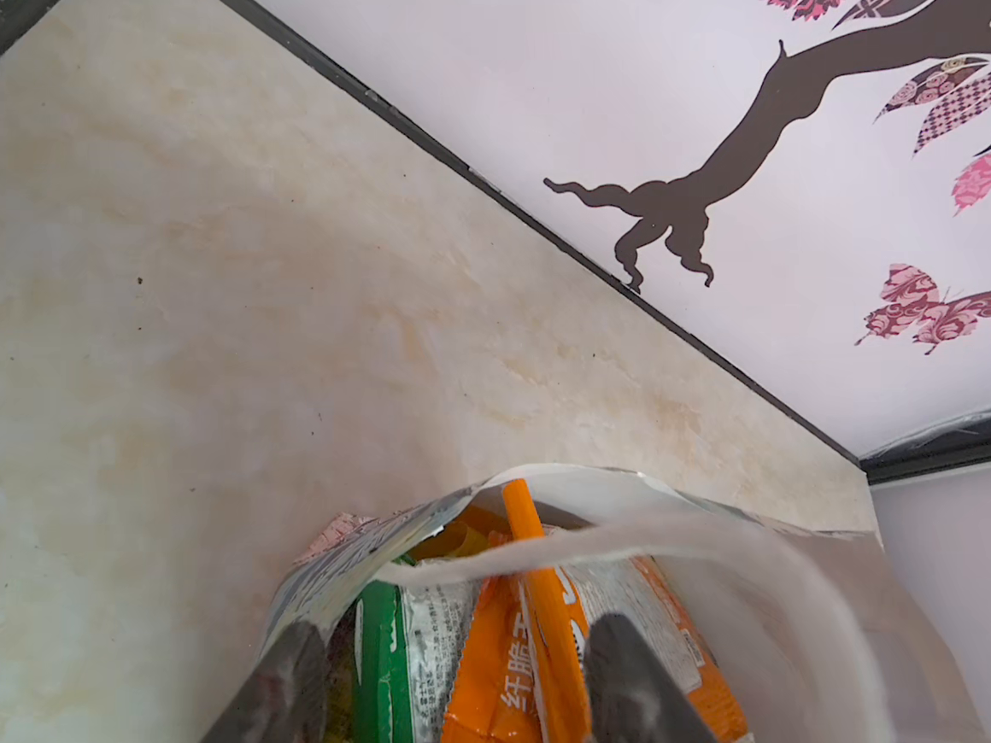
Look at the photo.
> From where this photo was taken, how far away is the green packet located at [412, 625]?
around 182 mm
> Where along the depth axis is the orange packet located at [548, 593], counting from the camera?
around 164 mm
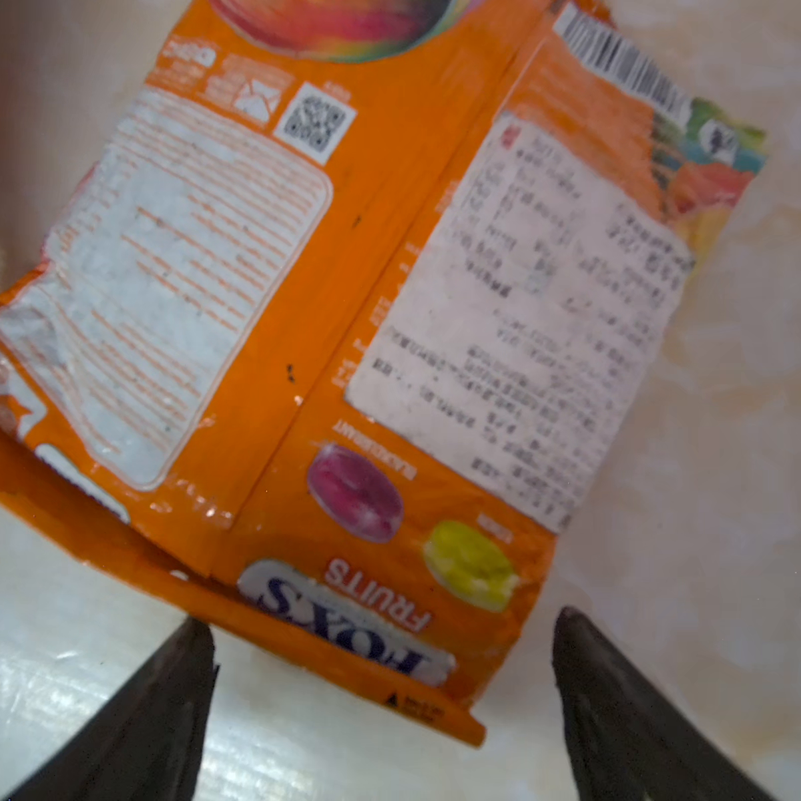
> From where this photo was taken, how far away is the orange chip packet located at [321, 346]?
around 79 mm
